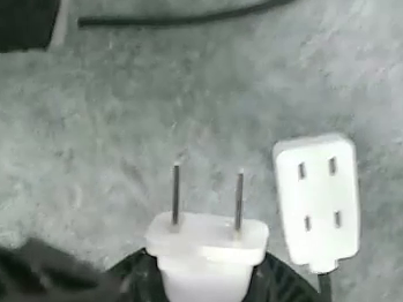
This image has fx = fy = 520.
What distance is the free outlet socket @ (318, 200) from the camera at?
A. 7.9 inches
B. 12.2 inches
A
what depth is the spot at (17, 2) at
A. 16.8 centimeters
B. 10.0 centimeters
B
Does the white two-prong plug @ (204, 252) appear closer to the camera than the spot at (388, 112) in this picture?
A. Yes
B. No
A
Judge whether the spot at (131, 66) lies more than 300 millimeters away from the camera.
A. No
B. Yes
A
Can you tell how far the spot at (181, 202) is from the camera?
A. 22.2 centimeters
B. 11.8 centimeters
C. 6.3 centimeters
A
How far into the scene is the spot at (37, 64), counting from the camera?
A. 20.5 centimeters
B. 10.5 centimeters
A
